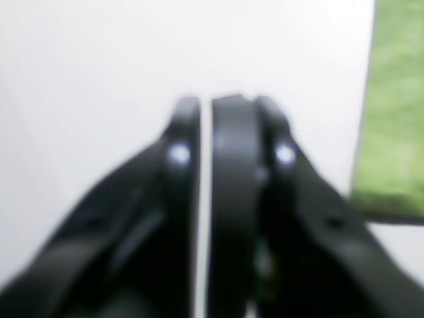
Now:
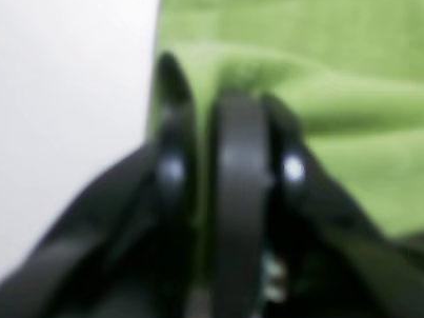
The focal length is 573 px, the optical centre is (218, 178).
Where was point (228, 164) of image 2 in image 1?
moved
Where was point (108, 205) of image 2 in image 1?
on the gripper
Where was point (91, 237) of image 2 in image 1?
on the gripper
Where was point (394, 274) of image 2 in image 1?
on the gripper
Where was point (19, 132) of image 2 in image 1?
out of view
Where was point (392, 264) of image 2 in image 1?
on the gripper
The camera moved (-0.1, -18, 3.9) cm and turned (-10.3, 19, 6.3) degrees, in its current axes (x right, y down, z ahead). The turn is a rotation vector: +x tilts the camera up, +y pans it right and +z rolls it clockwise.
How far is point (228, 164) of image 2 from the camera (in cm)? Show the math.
Same point in image 1: it moved, so can't triangulate
Estimated depth ~ 9.5 cm
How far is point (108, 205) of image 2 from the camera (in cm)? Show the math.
Same point in image 1: it moves with the camera, so can't triangulate
Estimated depth ~ 9.0 cm
